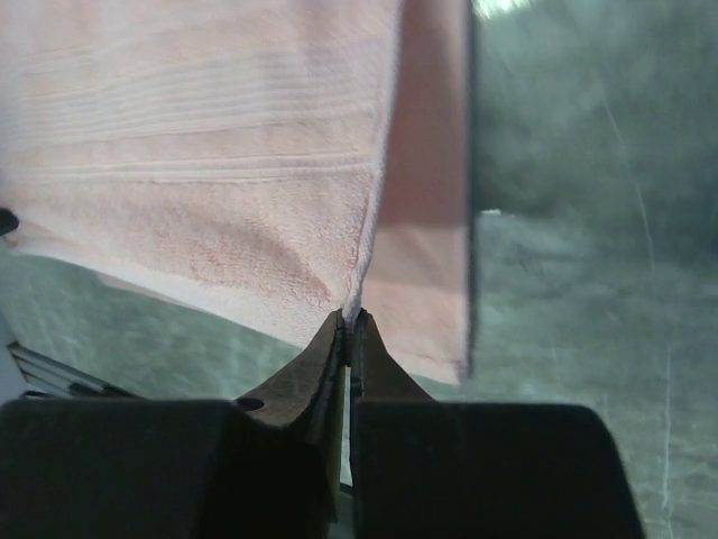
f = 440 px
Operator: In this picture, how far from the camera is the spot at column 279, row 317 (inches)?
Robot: 10.5 in
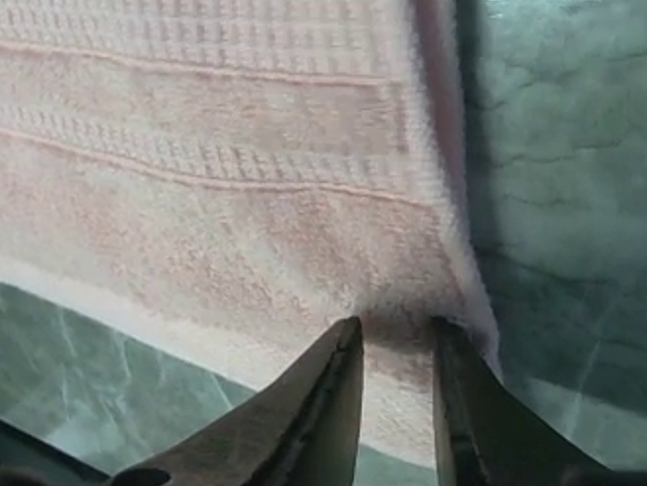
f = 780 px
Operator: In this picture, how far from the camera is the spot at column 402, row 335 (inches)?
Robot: 5.9 in
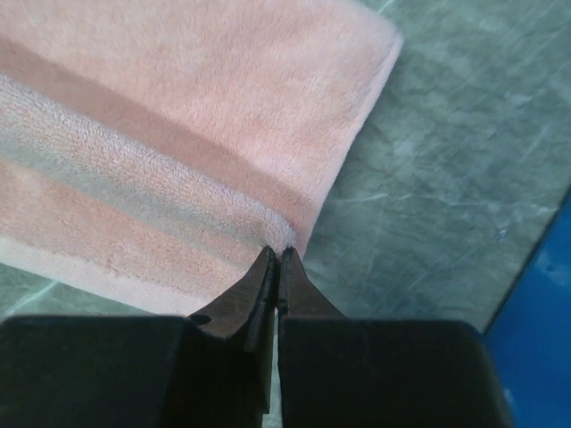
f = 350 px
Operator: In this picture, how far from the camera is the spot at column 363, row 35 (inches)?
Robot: 7.4 in
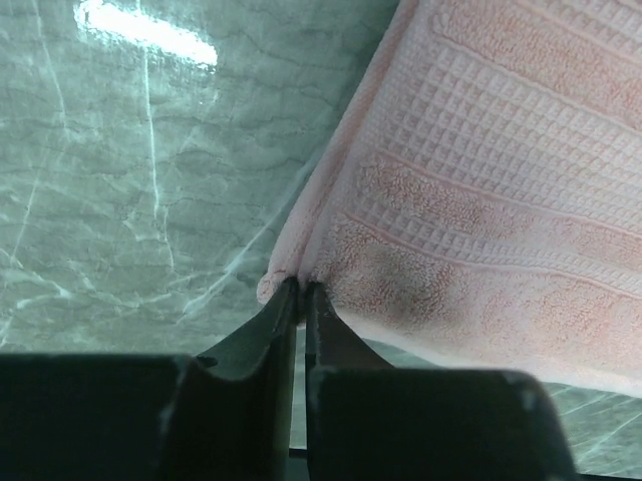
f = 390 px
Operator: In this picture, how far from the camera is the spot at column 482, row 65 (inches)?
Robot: 3.9 in
